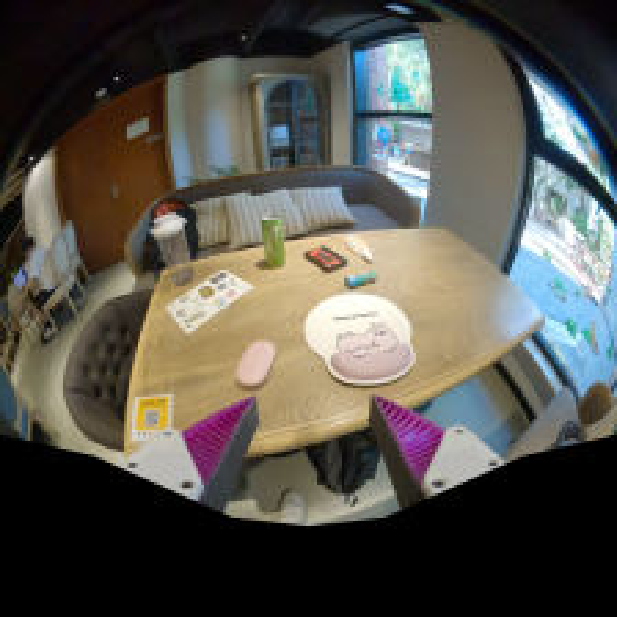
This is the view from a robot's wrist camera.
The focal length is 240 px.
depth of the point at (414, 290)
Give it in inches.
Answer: about 23.2 inches
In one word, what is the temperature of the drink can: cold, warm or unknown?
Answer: Unknown
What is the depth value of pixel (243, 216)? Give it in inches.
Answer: about 51.5 inches
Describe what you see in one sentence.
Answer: A wooden table with a mouse pad, a pink oval object, a green can, a clear tumbler and a few other small items stands in front of a sofa with striped cushions, near large windows.
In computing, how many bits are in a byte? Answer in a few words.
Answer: Eight bits
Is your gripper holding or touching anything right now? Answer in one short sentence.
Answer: No, the gripper is open and empty.
